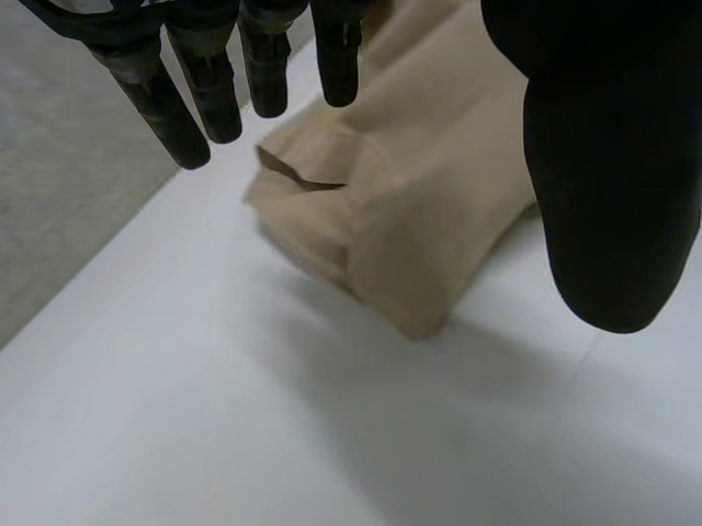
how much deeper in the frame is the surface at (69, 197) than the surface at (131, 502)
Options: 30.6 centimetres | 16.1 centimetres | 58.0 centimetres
30.6 centimetres

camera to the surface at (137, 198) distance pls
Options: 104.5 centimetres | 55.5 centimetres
55.5 centimetres

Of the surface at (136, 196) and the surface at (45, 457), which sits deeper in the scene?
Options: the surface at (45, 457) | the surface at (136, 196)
the surface at (136, 196)

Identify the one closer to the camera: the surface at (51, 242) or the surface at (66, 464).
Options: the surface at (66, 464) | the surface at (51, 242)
the surface at (66, 464)

